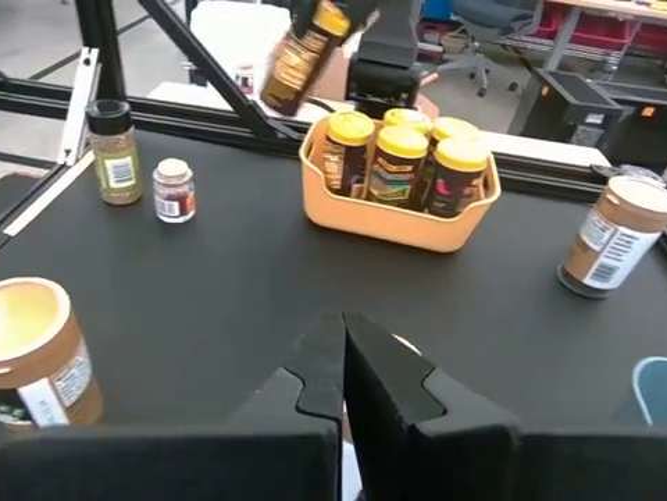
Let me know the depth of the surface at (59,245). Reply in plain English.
Its depth is about 41.9 cm.
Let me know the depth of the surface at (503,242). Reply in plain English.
Its depth is about 53.2 cm.
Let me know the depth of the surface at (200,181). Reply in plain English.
Its depth is about 53.8 cm.
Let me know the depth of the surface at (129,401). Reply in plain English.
Its depth is about 31.2 cm.
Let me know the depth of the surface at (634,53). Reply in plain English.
Its depth is about 400.5 cm.
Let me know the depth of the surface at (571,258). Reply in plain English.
Its depth is about 47.6 cm.
